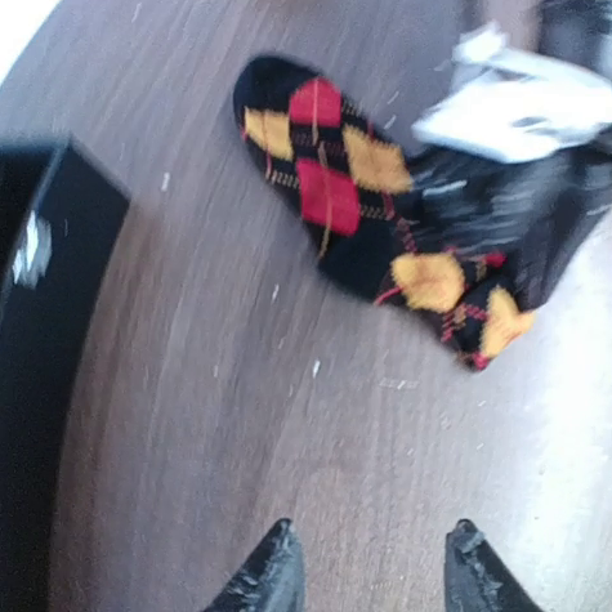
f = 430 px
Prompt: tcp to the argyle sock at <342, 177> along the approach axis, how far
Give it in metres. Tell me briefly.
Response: 0.192 meters or so.

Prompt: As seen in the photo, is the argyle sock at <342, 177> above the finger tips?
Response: Yes.

